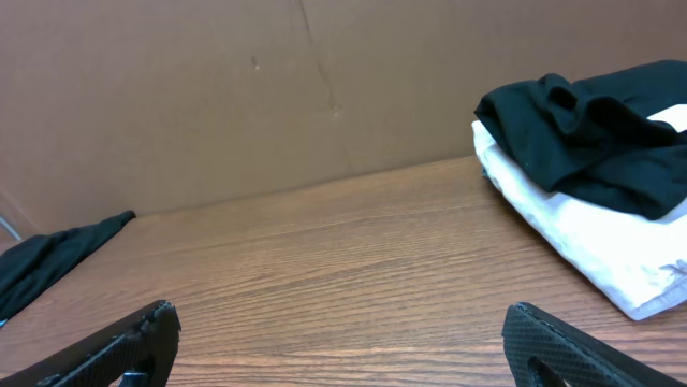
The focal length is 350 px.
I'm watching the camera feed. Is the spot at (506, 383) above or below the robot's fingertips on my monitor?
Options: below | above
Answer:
below
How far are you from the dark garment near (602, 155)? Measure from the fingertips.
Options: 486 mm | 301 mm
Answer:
301 mm
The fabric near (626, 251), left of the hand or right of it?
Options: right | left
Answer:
right
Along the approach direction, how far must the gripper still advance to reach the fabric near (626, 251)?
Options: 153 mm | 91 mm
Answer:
153 mm
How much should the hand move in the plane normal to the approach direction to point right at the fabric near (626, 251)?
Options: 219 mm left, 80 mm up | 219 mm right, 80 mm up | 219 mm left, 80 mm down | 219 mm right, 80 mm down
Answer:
219 mm right, 80 mm down
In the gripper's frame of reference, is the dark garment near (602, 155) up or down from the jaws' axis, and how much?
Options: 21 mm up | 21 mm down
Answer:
21 mm down
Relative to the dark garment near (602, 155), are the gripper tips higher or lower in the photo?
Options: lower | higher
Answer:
lower
